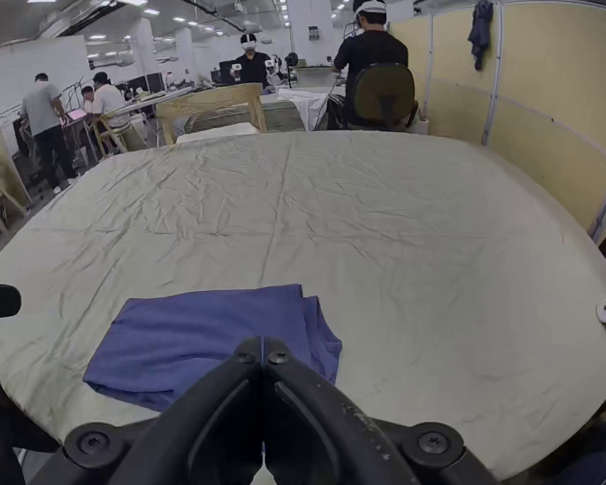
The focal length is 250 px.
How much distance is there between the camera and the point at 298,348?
25.7cm

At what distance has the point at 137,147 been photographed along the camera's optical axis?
9.384 ft

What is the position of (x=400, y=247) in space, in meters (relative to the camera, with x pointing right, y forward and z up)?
(0.175, 0.423, -0.009)

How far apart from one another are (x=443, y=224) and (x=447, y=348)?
0.28 meters

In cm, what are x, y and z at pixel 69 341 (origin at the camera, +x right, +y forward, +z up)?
(-37.1, 25.2, -17.0)

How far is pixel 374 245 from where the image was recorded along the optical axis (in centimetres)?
42.8

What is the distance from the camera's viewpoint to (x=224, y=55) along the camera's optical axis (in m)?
5.85

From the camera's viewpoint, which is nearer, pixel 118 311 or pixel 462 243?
pixel 118 311

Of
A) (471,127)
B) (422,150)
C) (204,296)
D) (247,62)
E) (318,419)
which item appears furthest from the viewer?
(247,62)

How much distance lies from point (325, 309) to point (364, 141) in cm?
75.7

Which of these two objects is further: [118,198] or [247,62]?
[247,62]

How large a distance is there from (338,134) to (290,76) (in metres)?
5.37

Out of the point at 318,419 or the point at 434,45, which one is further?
the point at 434,45

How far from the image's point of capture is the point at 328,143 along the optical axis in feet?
2.81

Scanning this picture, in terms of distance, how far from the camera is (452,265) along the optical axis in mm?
383

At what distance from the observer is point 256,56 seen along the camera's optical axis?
2453 mm

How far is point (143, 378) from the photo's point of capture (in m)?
0.21

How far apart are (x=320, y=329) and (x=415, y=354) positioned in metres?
0.13

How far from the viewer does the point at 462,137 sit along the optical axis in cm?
153.8

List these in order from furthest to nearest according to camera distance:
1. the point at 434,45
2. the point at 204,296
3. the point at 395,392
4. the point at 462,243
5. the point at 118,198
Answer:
the point at 434,45
the point at 118,198
the point at 462,243
the point at 204,296
the point at 395,392

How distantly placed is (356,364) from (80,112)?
166.70 inches

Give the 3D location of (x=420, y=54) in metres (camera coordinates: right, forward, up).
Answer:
(1.256, 1.813, 1.818)

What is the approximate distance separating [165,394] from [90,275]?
342mm
